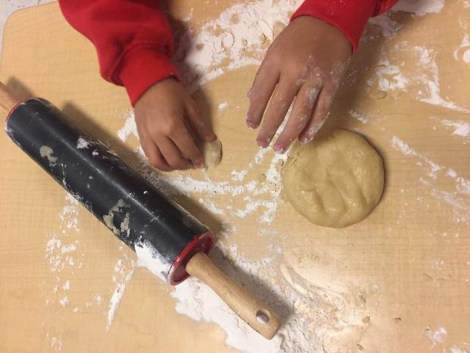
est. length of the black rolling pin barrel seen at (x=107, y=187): 9.1 inches
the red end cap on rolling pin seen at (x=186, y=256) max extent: 2.4 inches
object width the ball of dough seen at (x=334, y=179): 4.0 inches
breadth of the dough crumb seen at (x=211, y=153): 0.8 inches
